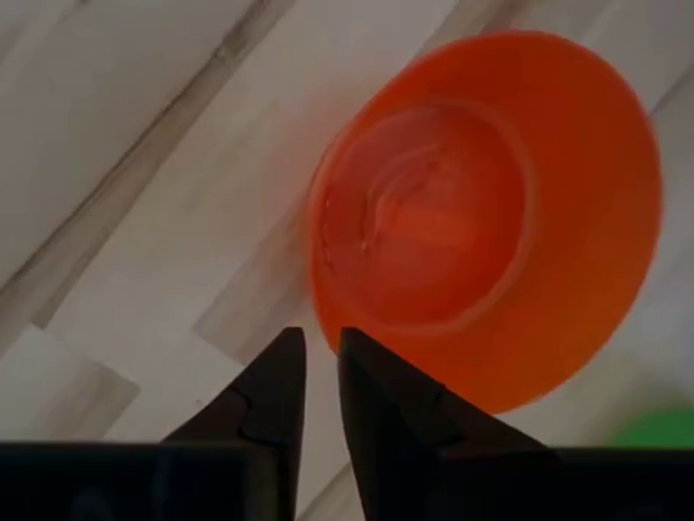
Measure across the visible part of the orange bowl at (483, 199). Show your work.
True size ≈ 11.6 cm
Edge pixels: (328, 146), (644, 272)
Size in pixels = √((644 − 328)² + (272 − 146)²) = 340 px
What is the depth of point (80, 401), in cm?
17.7
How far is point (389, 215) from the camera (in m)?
0.18
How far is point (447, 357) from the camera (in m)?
0.19
